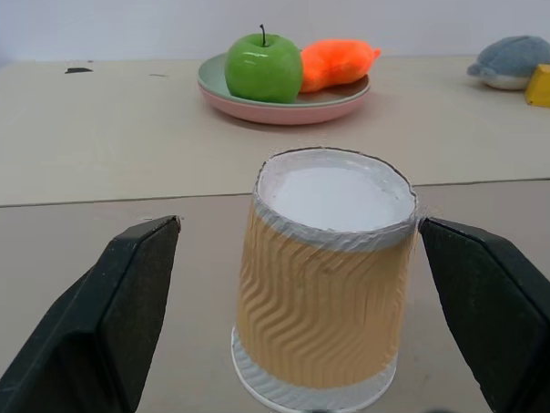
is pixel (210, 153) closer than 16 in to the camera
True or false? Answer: True.
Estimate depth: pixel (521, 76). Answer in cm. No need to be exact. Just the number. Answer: 44
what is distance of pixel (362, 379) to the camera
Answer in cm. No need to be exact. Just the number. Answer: 13
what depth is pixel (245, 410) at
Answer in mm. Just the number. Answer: 133
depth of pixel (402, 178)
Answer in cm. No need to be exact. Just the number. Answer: 13
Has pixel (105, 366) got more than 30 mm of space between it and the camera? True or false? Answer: True.
